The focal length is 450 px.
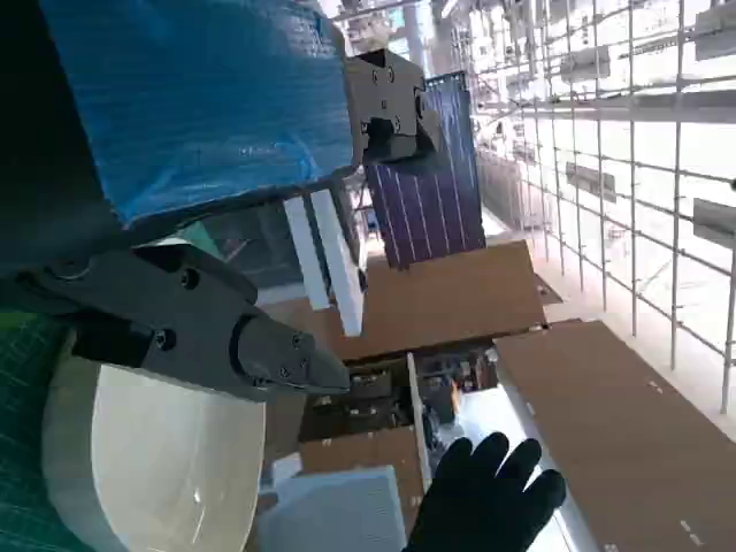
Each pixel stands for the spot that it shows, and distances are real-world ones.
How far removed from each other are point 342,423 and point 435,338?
95.7 cm

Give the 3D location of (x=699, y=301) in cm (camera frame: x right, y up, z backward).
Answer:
(196.6, -13.6, -263.4)

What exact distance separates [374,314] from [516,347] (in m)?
1.179

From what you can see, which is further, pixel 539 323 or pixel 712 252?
pixel 539 323

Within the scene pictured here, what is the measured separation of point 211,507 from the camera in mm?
392

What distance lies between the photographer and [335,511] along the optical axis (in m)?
1.102

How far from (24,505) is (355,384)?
309.8cm

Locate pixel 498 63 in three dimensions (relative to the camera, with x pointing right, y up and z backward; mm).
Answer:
(1287, 2096, -4367)

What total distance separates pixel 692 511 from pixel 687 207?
1.734m

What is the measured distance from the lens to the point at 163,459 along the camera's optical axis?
0.366 meters

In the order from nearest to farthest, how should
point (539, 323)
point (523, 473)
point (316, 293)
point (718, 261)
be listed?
point (523, 473) → point (316, 293) → point (718, 261) → point (539, 323)

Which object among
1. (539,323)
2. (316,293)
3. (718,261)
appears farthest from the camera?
(539,323)

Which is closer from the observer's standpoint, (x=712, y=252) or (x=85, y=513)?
(x=85, y=513)

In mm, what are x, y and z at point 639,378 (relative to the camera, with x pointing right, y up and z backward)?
(1427, -522, -2333)

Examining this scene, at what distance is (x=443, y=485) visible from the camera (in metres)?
0.366

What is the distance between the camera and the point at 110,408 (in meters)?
0.316

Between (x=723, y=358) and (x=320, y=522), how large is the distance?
249.7 centimetres

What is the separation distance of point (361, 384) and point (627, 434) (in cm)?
172.9

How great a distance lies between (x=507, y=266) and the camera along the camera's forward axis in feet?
11.812

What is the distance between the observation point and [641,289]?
10.312 feet

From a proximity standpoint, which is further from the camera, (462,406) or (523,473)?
(462,406)

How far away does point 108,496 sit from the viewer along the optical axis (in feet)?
0.971

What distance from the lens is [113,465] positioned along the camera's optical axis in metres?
0.307
